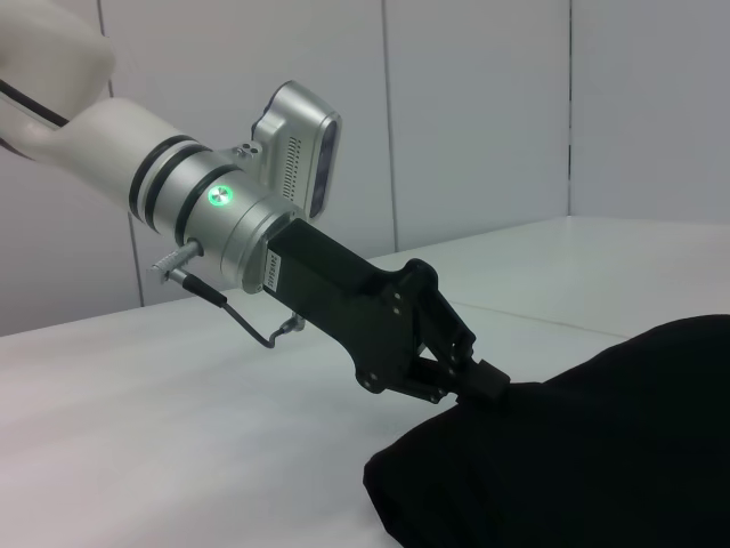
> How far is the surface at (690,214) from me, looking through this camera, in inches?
43
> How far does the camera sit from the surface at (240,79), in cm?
92
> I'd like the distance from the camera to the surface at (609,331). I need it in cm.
60
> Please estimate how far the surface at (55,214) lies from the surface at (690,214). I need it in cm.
91
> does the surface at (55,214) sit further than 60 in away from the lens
no
